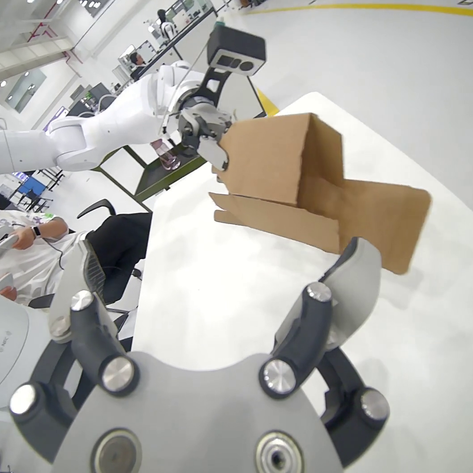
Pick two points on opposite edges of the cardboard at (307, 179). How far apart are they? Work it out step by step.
Actual span: about 20.3 cm
Opposite edges: (229, 157), (426, 214)
Apparent span = sqrt((426 - 229)^2 + (214 - 157)^2) = 205 px
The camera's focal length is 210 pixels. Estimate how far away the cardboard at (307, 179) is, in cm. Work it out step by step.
Depth = focal length * actual span / apparent span = 210 * 20.3 / 205 = 20.8 cm
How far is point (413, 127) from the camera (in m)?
0.968
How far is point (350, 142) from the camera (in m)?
0.381
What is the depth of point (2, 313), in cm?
39.4
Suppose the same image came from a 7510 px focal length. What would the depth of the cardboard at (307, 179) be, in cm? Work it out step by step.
Depth = focal length * actual span / apparent span = 7510 * 20.3 / 205 = 743.7 cm
